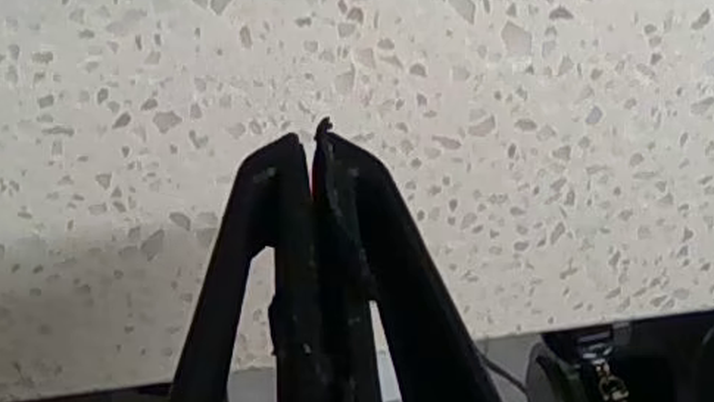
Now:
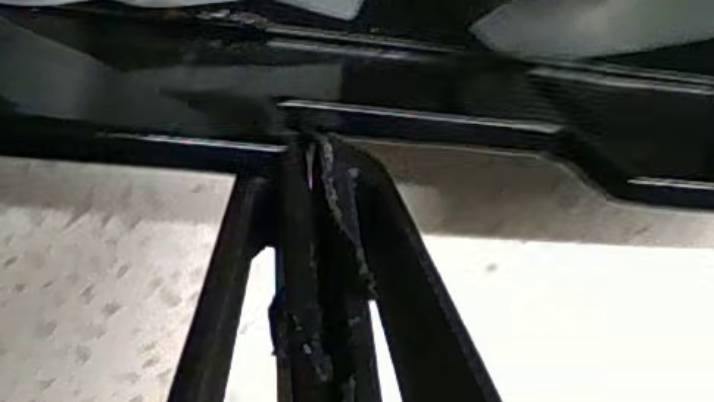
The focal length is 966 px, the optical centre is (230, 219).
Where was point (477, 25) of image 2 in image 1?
out of view
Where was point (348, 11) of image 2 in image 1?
out of view
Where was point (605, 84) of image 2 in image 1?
out of view
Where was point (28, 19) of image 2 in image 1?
out of view
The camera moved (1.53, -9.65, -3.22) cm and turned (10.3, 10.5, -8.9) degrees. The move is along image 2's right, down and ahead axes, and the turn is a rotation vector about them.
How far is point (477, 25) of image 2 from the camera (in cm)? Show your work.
In image 1: out of view, so can't triangulate
Depth ≈ 15.3 cm
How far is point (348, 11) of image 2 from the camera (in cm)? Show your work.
In image 1: out of view, so can't triangulate
Depth ≈ 14.8 cm
